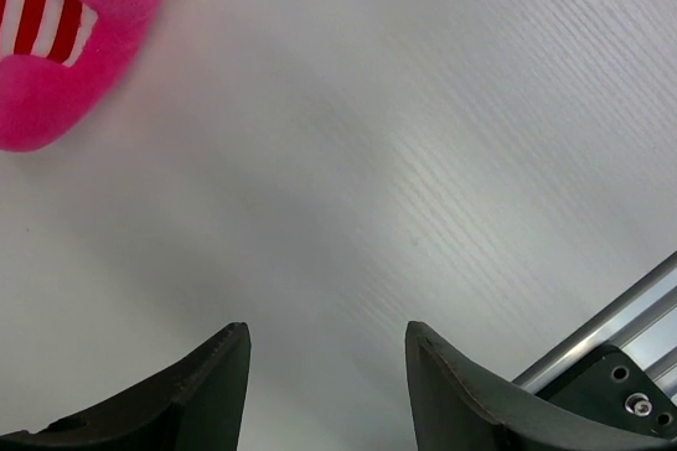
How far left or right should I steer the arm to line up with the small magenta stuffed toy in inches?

4.4 left

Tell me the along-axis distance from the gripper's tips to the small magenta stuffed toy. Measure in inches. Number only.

4.7

